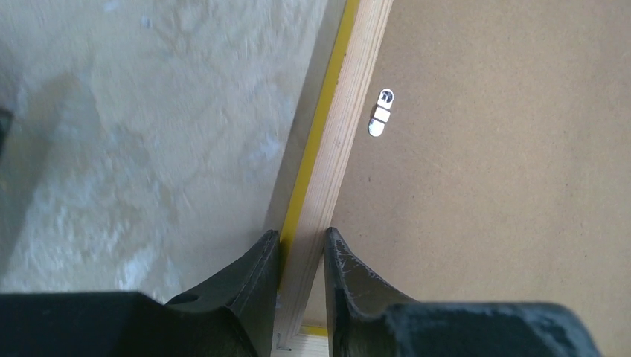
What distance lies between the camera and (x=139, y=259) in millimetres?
135

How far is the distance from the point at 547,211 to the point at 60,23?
0.27 meters

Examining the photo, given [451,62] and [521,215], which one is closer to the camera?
[451,62]

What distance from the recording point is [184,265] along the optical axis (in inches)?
5.54

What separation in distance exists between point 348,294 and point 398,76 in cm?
12.1

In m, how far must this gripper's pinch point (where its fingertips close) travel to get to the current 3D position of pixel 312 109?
0.06

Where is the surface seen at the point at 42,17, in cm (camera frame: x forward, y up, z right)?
(11.7, 6.1, -10.3)

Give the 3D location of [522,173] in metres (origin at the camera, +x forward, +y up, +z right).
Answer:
(0.193, 0.005, 0.123)

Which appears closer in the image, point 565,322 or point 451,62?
point 565,322

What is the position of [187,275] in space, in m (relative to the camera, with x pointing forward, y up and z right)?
(0.141, -0.042, -0.059)

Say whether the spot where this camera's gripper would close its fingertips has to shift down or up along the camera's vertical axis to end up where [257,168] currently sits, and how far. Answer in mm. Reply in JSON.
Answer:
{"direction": "up", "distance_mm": 31}

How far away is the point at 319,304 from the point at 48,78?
150mm

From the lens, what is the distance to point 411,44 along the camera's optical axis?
0.16m

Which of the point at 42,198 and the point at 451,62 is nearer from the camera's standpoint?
the point at 42,198

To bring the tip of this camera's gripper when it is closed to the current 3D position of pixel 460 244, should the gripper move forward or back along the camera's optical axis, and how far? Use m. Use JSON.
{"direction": "forward", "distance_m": 0.036}

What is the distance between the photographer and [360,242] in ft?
0.54

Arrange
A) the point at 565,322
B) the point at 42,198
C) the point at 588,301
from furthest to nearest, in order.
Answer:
1. the point at 588,301
2. the point at 42,198
3. the point at 565,322

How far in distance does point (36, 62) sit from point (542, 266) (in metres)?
0.28

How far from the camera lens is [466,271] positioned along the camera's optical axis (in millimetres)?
188

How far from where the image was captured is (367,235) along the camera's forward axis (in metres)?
0.17

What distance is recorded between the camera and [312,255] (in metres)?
0.14

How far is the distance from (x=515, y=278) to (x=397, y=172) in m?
0.11

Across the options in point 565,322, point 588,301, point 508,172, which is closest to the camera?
point 565,322

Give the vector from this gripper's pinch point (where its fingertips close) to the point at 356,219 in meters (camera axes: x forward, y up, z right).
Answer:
(0.014, 0.006, 0.026)

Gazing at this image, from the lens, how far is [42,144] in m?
0.12

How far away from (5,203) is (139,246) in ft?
0.16

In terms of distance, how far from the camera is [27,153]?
12.0 cm
